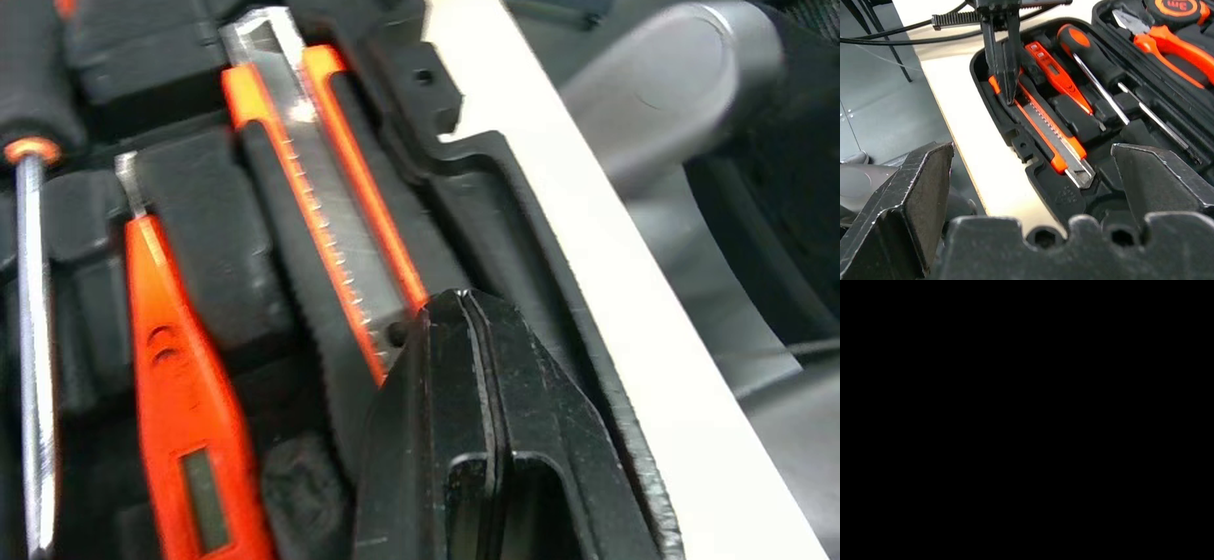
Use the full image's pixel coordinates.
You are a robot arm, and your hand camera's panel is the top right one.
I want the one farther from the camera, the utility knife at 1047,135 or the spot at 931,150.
In terms of distance to the camera, between the utility knife at 1047,135 and the spot at 931,150 the larger belongs to the utility knife at 1047,135.

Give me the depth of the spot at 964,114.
From the lens, the spot at 964,114 is about 9.7 in away.

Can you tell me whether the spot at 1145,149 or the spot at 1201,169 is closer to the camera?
Depth-wise, of the spot at 1145,149 and the spot at 1201,169, the nearer is the spot at 1145,149.

